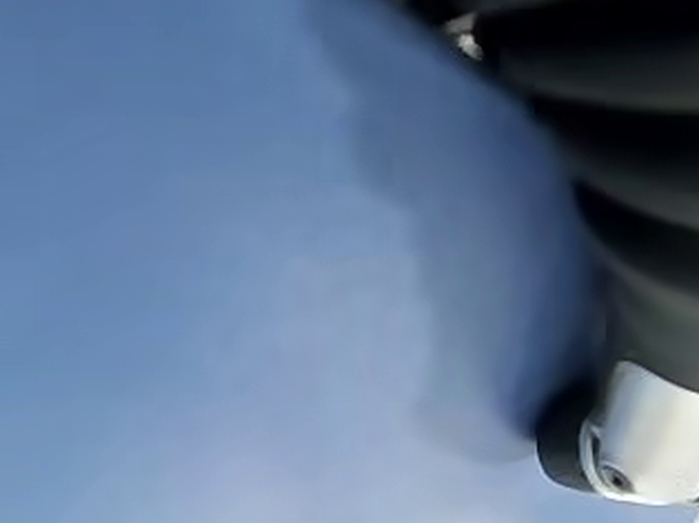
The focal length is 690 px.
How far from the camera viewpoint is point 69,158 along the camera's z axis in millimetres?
62

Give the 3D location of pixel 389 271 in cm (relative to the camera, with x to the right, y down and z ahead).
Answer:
(0.5, 0.1, 8.3)

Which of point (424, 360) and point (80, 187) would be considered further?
point (424, 360)

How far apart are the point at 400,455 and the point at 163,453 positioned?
38 millimetres

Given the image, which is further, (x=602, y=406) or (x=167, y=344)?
(x=602, y=406)

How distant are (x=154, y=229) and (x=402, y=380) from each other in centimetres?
4.2

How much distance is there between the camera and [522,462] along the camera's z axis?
0.117m

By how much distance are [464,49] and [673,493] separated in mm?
65

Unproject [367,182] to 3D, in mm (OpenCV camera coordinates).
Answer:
(2, -8, 76)

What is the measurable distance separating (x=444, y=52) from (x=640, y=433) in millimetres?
53

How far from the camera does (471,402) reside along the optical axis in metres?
0.104

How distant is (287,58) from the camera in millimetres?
68

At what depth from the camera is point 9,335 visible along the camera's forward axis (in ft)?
0.217

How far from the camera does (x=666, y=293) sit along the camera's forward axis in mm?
72

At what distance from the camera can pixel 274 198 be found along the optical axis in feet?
0.240

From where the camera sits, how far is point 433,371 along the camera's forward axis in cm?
9.7

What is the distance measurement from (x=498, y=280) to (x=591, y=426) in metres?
0.028

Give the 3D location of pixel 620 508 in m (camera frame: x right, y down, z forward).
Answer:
(0.056, 0.051, 0.137)

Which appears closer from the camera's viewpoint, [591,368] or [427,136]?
[427,136]

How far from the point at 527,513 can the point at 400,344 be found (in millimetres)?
57

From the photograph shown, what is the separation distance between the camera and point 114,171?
65mm
